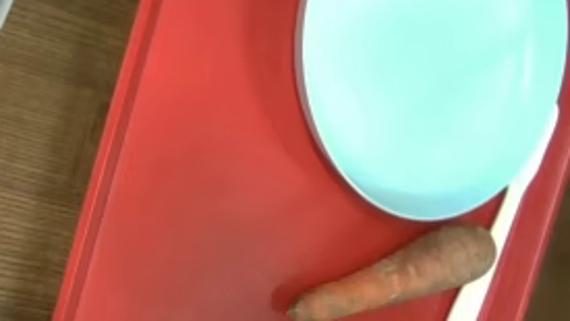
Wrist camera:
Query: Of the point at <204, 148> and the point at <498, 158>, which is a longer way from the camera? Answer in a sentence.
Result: From the camera's viewpoint, the farther of the point at <204, 148> and the point at <498, 158> is the point at <498, 158>.
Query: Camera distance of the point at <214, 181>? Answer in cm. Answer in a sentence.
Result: The point at <214, 181> has a depth from the camera of 32.9 centimeters.
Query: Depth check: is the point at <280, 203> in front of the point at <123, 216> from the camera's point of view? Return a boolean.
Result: False
